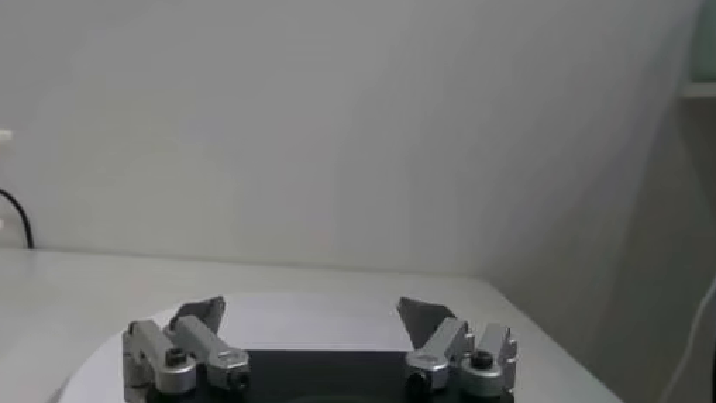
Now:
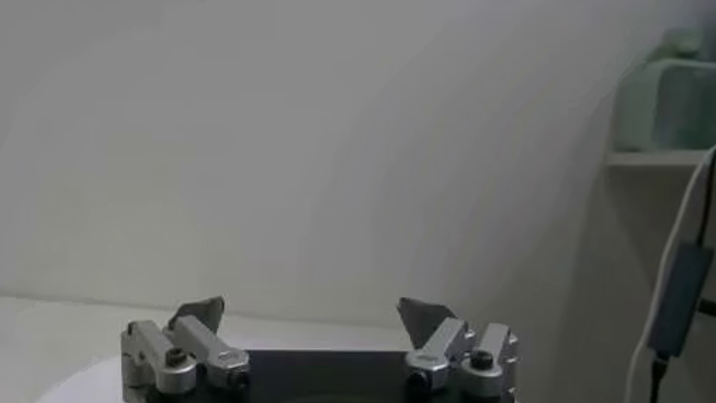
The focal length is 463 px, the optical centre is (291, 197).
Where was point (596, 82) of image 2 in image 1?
[675, 1]
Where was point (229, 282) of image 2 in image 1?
[266, 233]
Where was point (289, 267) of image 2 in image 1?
[327, 216]
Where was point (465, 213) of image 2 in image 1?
[515, 156]
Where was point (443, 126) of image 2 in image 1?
[492, 61]
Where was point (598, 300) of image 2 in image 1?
[658, 245]
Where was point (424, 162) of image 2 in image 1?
[471, 102]
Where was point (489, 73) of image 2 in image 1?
out of view
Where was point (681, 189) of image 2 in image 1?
out of view
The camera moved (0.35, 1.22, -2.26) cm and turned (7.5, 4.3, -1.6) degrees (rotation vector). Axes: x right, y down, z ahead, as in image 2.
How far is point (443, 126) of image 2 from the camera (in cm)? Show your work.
Match in image 1: (492, 61)
Lens distortion: small
Without the rotation = (492, 61) rotated by (-7.5, -4.3, 1.6) degrees = (450, 132)
Parallax in x = 450 - 443 = 7 px, too small to triangulate
Depth ≈ 64.6 cm
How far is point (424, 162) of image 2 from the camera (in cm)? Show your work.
Match in image 1: (471, 102)
Lens distortion: small
Without the rotation = (471, 102) rotated by (-7.5, -4.3, 1.6) degrees = (431, 170)
Parallax in y = 170 - 162 = 8 px, too small to triangulate
Depth ≈ 64.8 cm
